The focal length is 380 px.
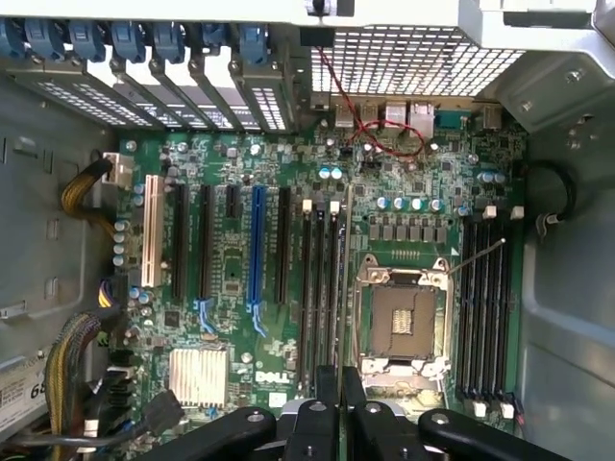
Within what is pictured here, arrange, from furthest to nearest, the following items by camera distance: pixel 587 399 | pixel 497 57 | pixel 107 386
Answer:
pixel 107 386 > pixel 587 399 > pixel 497 57

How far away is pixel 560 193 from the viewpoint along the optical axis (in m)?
0.25

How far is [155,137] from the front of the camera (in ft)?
0.99

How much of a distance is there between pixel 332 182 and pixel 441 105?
9.7 centimetres

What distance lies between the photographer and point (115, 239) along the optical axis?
29.4cm

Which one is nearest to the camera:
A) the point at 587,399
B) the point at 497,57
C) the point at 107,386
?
the point at 497,57

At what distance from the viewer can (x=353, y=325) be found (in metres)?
0.30

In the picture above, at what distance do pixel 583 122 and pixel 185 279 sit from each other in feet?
0.94

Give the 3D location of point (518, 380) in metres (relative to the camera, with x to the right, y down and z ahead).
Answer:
(0.164, 0.113, 0.290)

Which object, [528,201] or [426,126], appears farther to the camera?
[528,201]

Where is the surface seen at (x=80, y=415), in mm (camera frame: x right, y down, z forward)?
(-143, 114, 236)

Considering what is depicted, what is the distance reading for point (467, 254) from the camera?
11.50 inches

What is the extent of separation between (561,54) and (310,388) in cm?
26.4

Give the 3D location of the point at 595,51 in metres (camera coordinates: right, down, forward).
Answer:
(0.122, -0.078, 0.158)

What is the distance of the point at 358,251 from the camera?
298 millimetres

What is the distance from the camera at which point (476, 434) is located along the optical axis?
0.280 ft

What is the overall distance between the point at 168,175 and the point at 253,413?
0.25 m

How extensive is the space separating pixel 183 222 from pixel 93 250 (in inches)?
2.75

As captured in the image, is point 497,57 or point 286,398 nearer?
point 497,57

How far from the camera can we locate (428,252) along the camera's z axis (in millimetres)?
296

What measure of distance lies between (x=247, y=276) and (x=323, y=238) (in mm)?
67

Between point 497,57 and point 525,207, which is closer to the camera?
point 497,57

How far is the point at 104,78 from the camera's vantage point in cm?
20.1
